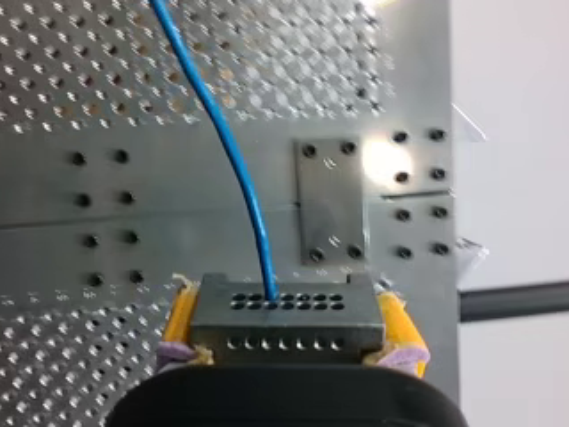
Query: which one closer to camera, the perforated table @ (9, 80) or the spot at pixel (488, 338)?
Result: perforated table @ (9, 80)
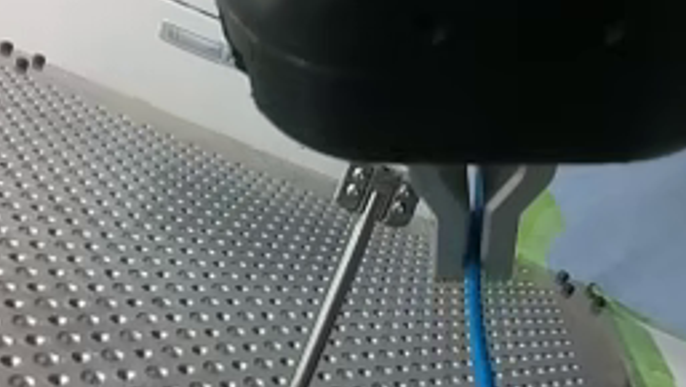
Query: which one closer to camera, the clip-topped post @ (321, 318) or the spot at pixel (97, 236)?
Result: clip-topped post @ (321, 318)
